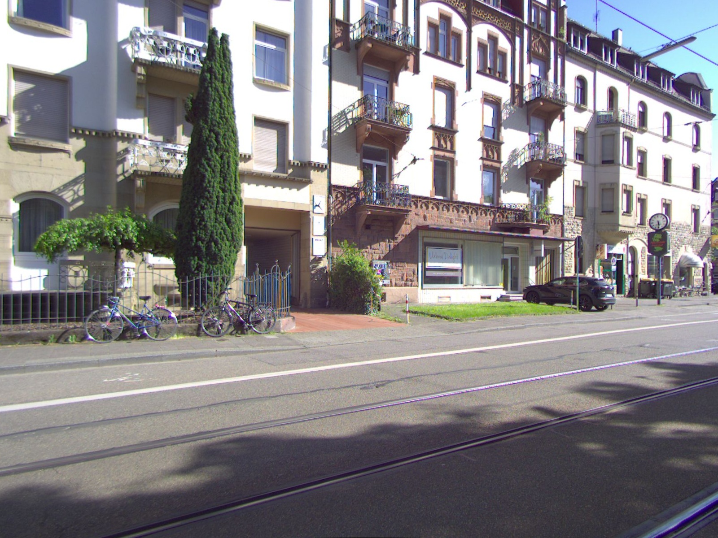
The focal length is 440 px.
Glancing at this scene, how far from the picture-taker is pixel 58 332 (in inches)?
356

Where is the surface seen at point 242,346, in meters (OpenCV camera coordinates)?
(-2.41, 1.53, 9.17)

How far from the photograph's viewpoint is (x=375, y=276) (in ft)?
54.4

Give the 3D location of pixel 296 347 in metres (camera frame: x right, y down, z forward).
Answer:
(-1.34, 1.62, 9.53)

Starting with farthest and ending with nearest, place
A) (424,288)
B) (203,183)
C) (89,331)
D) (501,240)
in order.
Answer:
(501,240), (424,288), (203,183), (89,331)

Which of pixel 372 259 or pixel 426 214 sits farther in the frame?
pixel 426 214

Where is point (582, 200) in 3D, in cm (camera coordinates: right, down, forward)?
(1473, -432, 2878)

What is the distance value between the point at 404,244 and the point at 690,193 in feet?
101

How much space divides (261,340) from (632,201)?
32.0 metres

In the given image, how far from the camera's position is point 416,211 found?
70.4 feet

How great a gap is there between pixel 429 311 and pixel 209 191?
342 inches

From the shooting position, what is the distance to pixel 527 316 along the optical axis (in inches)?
616

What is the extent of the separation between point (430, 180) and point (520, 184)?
22.7 feet

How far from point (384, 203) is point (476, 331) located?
953 cm

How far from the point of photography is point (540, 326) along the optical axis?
43.9 ft

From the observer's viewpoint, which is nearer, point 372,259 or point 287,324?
point 287,324

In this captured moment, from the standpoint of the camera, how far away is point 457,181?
2293 cm

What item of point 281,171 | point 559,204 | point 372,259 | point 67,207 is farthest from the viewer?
point 559,204

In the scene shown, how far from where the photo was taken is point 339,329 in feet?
38.9

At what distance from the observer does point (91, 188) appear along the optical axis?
1459 centimetres

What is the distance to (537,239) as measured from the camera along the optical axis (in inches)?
997

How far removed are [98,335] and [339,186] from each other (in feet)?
39.0

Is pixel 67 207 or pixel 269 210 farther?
pixel 269 210
